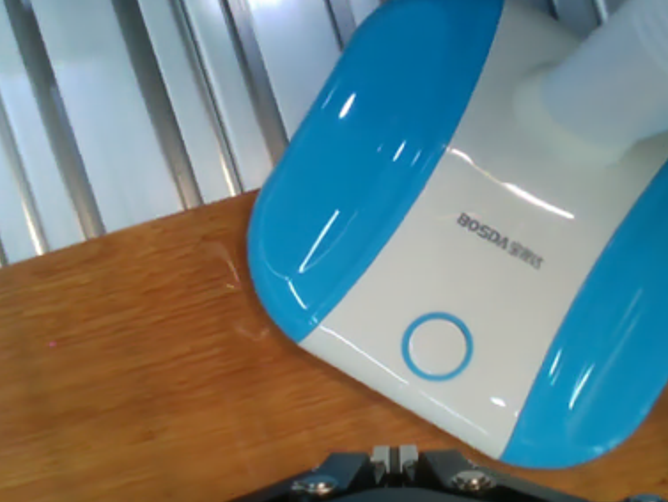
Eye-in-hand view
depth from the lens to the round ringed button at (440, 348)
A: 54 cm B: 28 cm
B
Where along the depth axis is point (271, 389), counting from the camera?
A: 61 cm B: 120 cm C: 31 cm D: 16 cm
C
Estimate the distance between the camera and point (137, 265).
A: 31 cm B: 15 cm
A
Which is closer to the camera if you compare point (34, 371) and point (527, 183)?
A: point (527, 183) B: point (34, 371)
A
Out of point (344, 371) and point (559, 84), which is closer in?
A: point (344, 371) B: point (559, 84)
B
